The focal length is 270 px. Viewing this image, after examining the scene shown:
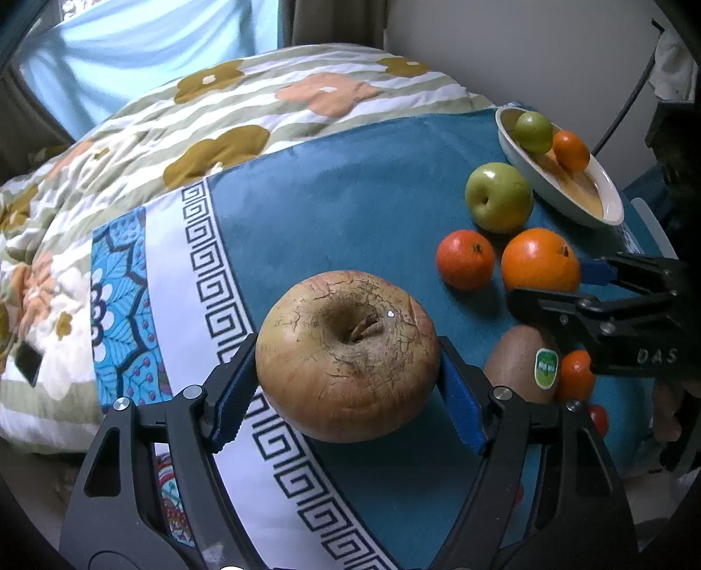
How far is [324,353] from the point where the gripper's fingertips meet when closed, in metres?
0.050

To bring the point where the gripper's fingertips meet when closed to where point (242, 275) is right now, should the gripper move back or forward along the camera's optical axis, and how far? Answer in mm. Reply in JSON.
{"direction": "forward", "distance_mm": 29}

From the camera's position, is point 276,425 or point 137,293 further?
point 137,293

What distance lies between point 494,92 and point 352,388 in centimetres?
113.1

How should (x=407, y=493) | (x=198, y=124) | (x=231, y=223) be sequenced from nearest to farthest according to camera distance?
(x=407, y=493)
(x=231, y=223)
(x=198, y=124)

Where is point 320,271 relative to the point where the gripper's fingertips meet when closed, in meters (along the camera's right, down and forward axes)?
(-0.017, -0.032, 0.033)

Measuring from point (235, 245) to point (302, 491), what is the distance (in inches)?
6.11

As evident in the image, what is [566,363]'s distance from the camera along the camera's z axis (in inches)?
4.68

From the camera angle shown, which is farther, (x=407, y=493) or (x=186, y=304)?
(x=186, y=304)

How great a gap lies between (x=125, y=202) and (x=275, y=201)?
20.21 inches

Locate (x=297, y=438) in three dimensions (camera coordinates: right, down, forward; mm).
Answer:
(-26, 87, 116)

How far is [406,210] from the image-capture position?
0.632ft

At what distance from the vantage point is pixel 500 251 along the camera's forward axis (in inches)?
7.08

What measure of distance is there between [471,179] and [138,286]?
24.8 centimetres

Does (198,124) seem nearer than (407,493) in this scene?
No

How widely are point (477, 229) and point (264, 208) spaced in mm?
160

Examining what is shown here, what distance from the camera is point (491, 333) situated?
0.149 metres

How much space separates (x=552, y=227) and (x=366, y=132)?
0.202 m

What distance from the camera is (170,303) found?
0.145m

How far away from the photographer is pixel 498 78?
70.6 cm

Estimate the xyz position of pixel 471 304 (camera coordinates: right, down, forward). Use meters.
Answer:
(0.078, 0.023, 0.159)

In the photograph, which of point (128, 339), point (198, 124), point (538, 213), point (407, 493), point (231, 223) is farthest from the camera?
point (198, 124)

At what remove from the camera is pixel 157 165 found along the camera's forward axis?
18.97 inches

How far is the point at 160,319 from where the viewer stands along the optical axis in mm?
139

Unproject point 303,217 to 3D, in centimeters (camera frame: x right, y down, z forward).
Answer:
(-3.1, -3.5, 18.4)

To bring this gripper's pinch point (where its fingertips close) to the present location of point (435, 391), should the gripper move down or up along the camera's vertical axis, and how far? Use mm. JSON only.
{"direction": "down", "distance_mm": 33}

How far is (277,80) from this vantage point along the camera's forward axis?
0.664m
